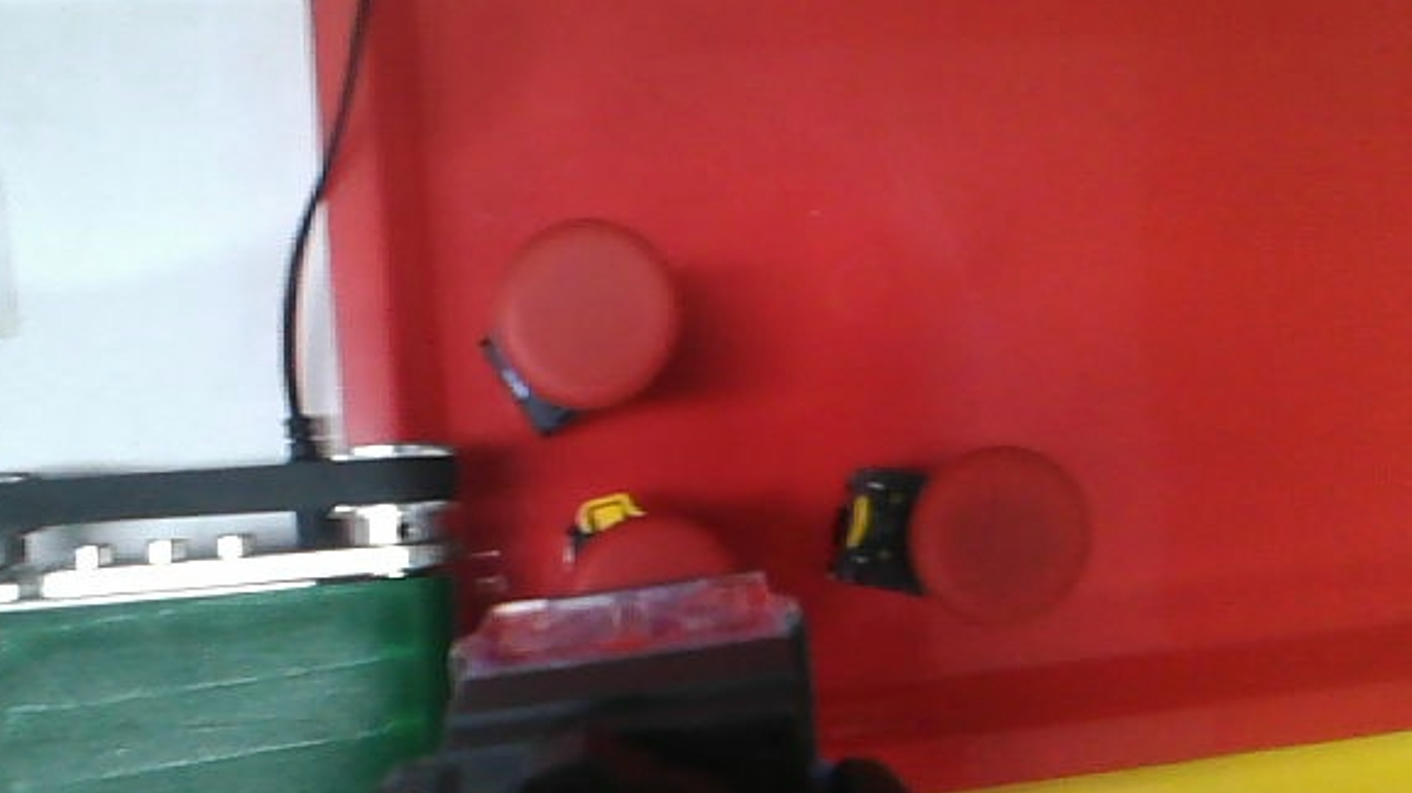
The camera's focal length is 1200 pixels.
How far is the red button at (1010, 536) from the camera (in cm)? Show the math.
True size ≈ 3.7 cm
Edge pixels: (911, 536), (1090, 536)
Apparent size = 1090 − 911 = 179 px
Depth = focal length × true size ÷ apparent size = 1200 × 3.7 ÷ 179 = 24.8 cm
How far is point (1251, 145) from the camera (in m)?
0.339
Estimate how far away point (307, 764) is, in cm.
24.5
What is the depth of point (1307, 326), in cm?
33.9
